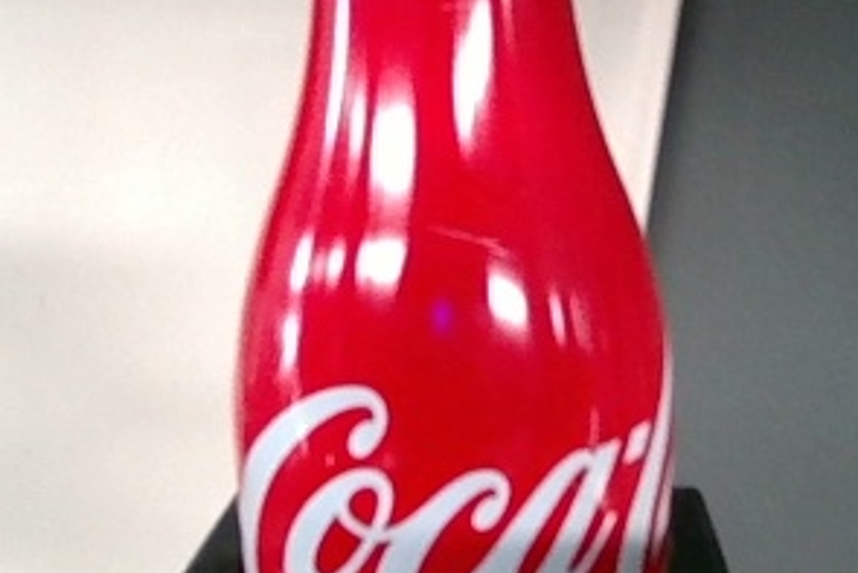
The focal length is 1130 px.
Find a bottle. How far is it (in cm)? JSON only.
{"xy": [458, 431], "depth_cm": 11.0}
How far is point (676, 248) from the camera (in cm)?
35.5
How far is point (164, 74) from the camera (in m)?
0.355
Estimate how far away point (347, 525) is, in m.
0.113
